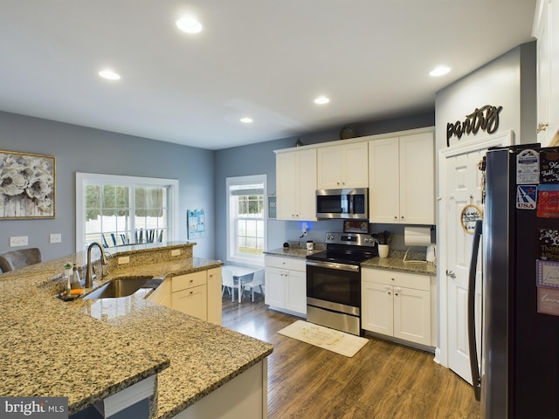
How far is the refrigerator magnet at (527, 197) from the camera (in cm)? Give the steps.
Edge pixels: (526, 185), (526, 210)
Actual span ≈ 7.6 cm
Apparent span = 210 - 185 = 25 px
Focal length ≈ 290 px
Depth = focal length × actual span / apparent span = 290 × 7.6 / 25 = 88.2 cm
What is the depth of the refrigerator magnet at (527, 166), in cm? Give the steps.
Edge pixels: (527, 149), (527, 185)
Actual span ≈ 11.0 cm
Apparent span = 185 - 149 = 36 px
Depth = focal length × actual span / apparent span = 290 × 11.0 / 36 = 88.6 cm
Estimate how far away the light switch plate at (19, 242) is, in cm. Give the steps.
Edge pixels: (9, 242), (28, 241)
Actual span ≈ 21.9 cm
Apparent span = √((28 - 9)² + (242 - 241)²) = 19 px
Depth = focal length × actual span / apparent span = 290 × 21.9 / 19 = 334.3 cm
